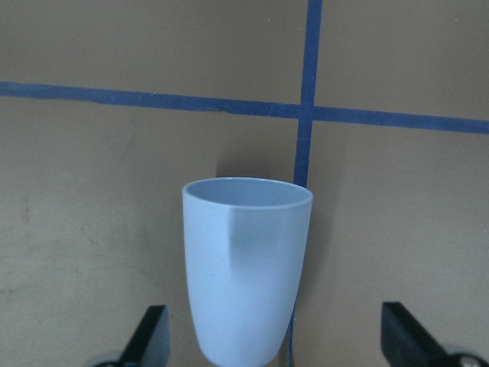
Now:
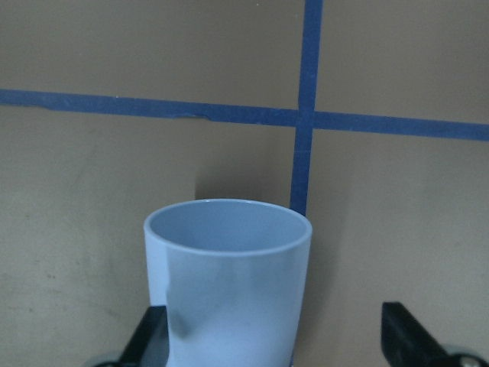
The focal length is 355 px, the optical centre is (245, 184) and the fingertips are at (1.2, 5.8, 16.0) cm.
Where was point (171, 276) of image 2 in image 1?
[206, 228]
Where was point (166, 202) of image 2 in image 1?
[194, 179]
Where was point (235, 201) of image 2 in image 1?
[250, 179]
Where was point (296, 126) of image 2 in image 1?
[298, 118]
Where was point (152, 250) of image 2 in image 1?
[190, 209]
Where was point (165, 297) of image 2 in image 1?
[199, 246]
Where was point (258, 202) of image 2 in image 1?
[269, 179]
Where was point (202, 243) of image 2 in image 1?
[231, 202]
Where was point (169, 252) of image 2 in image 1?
[205, 208]
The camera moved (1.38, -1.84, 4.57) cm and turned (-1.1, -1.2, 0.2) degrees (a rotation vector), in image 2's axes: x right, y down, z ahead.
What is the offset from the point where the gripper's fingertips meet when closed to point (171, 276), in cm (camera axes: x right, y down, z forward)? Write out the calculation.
In image 1: (206, 228)
Lens distortion: small
Without the rotation = (206, 228) rotated by (1.1, 1.2, -0.2) degrees = (214, 221)
Shift in y = 221 - 276 = -55 px
Pixels from centre = 221 - 184 = 37 px
Depth = (focal length · move down - pixels from centre · move ahead) / shift = (355 · (-1.84) - 37 · 4.57) / (-55) = (-653.2 - 169.09) / (-55) = -822.29 / (-55) = 15.0 cm
Right of the camera = (x - centre x) · depth / focal length = (171 - 245) · 15.0 / 355 = -3.1 cm
Down from the camera = (y - centre y) · depth / focal length = (276 - 184) · 15.0 / 355 = 3.9 cm
From the fingertips = (right, down, depth) - fingertips = (-3.1, 3.9, 15.0) - (1.2, 5.8, 16.0) = (-4.3, -1.9, -1.0) cm
Between the fingers? no
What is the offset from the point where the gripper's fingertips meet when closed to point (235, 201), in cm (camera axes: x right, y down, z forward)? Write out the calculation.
In image 1: (250, 179)
Lens distortion: small
Without the rotation = (250, 179) rotated by (1.1, 1.2, -0.2) degrees = (257, 172)
Shift in y = 172 - 201 = -29 px
Pixels from centre = 172 - 184 = -12 px
Depth = (focal length · move down - pixels from centre · move ahead) / shift = (355 · (-1.84) - (-12) · 4.57) / (-29) = (-653.2 - (-54.84)) / (-29) = -598.36 / (-29) = 20.6 cm
Right of the camera = (x - centre x) · depth / focal length = (235 - 245) · 20.6 / 355 = -0.6 cm
Down from the camera = (y - centre y) · depth / focal length = (201 - 184) · 20.6 / 355 = 1.0 cm
From the fingertips = (right, down, depth) - fingertips = (-0.6, 1.0, 20.6) - (1.2, 5.8, 16.0) = (-1.8, -4.8, 4.6) cm
Between the fingers? no
